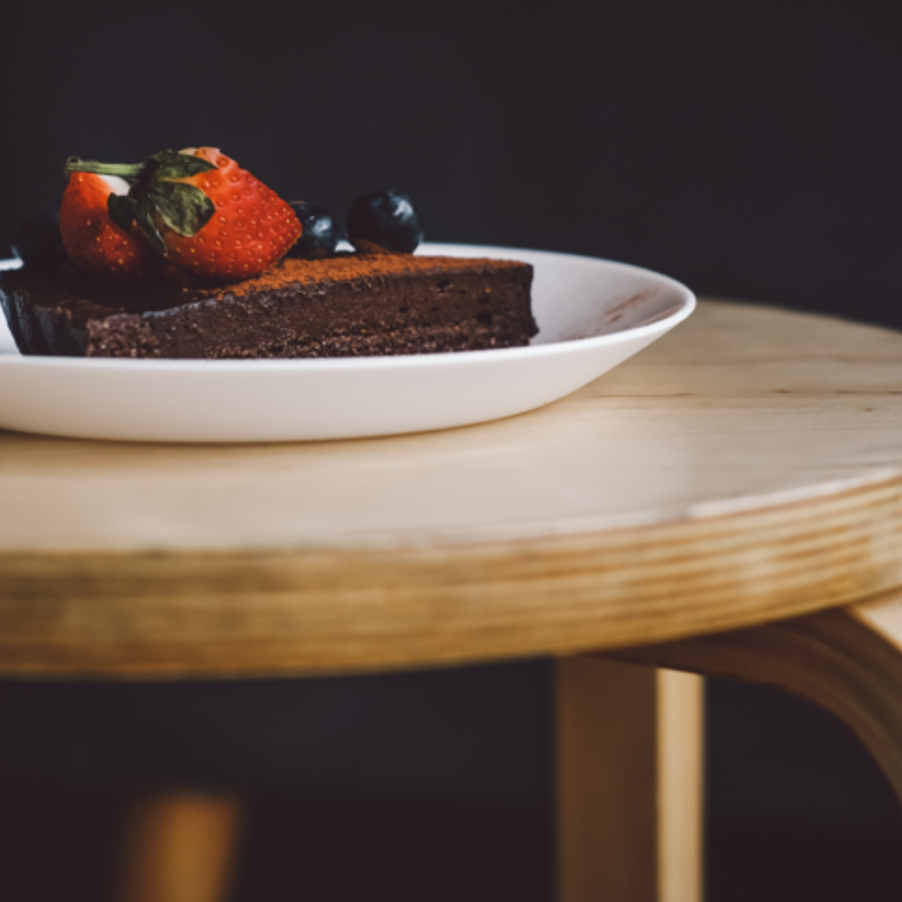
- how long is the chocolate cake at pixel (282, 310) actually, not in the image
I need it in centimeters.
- 10.8 centimetres
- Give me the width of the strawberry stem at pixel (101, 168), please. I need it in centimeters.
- 0.3 centimetres
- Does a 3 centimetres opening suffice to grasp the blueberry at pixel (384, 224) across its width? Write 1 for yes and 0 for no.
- 1
